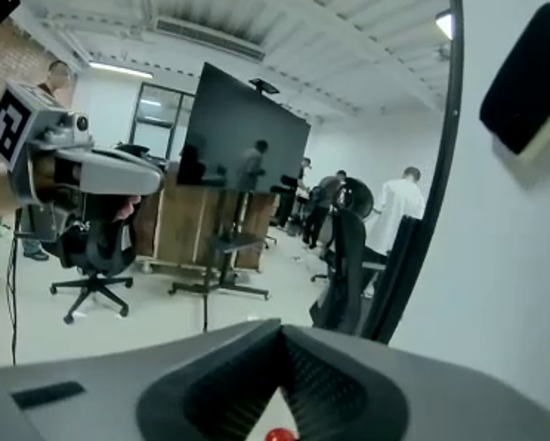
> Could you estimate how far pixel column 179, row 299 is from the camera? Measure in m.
1.80
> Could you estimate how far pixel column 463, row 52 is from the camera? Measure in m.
0.15
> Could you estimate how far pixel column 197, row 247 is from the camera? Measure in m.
2.06
